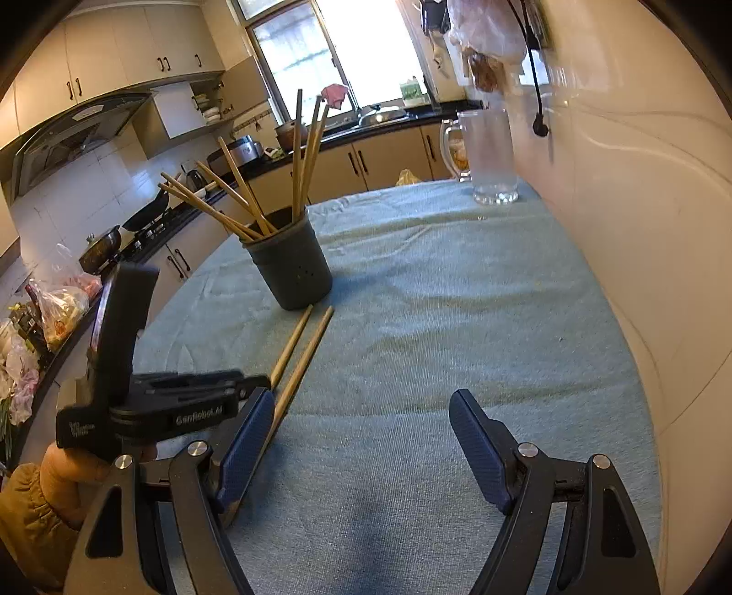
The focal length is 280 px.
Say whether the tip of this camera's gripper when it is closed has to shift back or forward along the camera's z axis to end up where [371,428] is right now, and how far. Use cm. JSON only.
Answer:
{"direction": "forward", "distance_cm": 5.8}

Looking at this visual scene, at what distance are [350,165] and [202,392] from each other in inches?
58.12

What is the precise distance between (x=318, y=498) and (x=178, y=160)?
224.0 centimetres

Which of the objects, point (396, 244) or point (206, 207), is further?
point (396, 244)

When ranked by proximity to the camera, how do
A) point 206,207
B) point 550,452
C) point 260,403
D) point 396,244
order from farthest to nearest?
point 396,244 > point 206,207 > point 550,452 > point 260,403

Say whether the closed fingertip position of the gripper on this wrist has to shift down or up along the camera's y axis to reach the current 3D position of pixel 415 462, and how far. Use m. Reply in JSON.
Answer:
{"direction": "down", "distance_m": 0.056}

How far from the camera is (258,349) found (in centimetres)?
28.9

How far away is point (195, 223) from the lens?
1172 mm

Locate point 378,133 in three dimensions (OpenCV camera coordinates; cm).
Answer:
(8.8, -91.7, 120.2)

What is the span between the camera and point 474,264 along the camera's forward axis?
11.24 inches

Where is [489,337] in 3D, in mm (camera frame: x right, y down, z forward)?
(105, 18, 212)

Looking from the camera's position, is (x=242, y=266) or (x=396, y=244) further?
(x=242, y=266)

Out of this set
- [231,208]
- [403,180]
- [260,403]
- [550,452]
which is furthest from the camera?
[231,208]

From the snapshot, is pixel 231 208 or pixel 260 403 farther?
pixel 231 208

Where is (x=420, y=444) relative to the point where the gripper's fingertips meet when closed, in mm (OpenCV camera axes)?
(38, 47, 38)

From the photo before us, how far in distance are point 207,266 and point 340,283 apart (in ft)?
1.268

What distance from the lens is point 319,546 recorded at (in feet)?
0.426

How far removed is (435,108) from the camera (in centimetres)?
133.6

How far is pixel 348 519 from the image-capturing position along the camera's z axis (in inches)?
5.54

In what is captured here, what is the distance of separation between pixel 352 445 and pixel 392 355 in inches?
3.23

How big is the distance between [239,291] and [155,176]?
5.740 feet

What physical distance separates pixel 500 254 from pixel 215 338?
1.188ft

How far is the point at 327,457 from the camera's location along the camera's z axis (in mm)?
178

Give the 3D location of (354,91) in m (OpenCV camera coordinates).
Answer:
(-0.044, -1.574, 1.507)

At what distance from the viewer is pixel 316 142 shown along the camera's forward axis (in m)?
0.231

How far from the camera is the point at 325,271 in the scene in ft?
1.041

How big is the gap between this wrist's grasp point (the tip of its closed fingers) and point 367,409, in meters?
0.078
